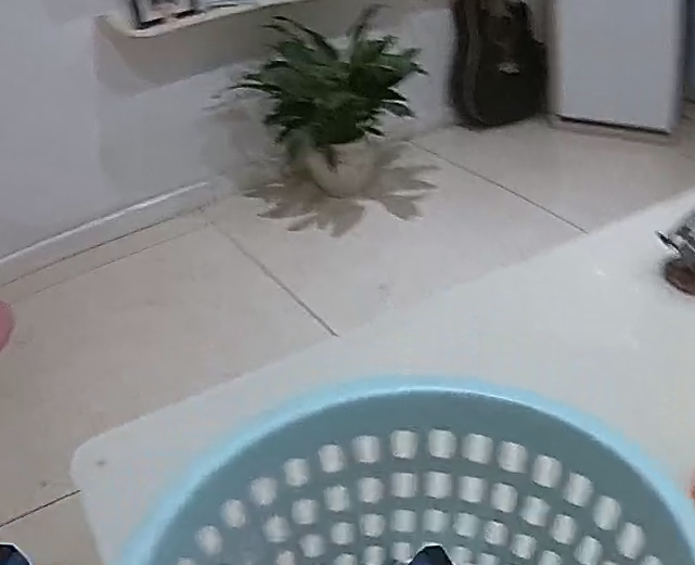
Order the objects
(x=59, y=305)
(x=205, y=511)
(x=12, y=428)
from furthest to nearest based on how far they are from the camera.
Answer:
(x=59, y=305)
(x=12, y=428)
(x=205, y=511)

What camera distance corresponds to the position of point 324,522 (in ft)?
1.23

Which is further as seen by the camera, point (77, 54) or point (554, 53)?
point (554, 53)

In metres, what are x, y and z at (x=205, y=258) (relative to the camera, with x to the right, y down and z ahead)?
(-0.380, -0.068, 1.782)

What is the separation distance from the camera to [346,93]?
176.7cm

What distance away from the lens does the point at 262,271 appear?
171.2 cm

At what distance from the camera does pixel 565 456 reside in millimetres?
327

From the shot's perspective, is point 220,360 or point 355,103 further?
point 355,103

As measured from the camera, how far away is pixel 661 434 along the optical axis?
0.64 meters

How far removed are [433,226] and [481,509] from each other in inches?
59.48

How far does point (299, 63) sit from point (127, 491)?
1.44 meters

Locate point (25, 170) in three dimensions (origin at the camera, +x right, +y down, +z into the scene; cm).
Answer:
(-88.5, -34.3, 171.5)

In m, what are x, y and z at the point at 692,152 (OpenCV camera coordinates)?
(1.295, -0.525, 2.237)

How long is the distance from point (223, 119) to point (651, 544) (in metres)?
1.89

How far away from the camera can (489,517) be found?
1.223ft

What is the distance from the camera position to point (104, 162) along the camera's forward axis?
6.049 feet

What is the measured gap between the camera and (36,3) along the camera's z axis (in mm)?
1541

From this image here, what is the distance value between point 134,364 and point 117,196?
687 millimetres

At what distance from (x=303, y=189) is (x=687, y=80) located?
162.1 centimetres

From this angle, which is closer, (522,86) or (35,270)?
(35,270)

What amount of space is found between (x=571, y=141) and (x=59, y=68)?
1714 millimetres

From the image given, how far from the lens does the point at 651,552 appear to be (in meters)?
0.28

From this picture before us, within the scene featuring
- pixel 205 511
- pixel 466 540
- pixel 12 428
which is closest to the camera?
pixel 205 511
